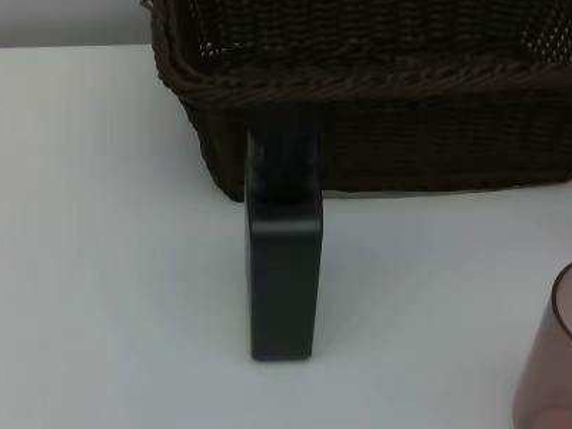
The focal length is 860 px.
the dark green pump bottle grip opening: 33 millimetres
greater camera distance (the deep dark brown basket, the dark green pump bottle): The deep dark brown basket
